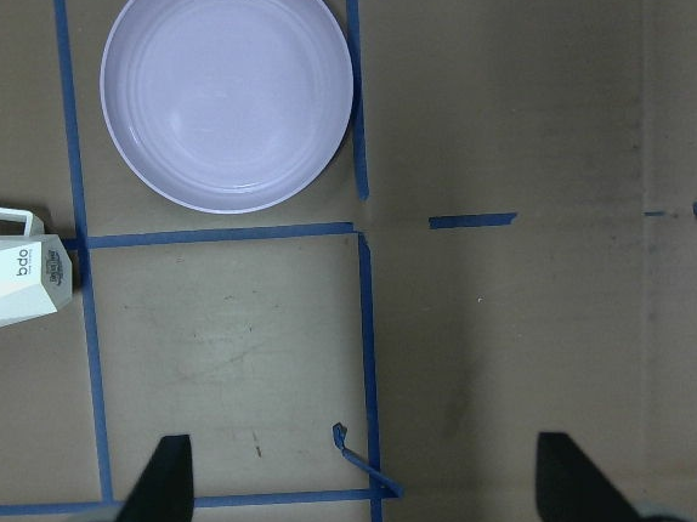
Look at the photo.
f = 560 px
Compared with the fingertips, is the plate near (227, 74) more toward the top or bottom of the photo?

top

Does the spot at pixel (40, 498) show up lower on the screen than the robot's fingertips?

yes

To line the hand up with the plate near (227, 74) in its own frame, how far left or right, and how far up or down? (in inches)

4 in to the left / 6 in up

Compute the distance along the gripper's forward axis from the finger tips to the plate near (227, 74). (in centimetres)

approximately 31 cm

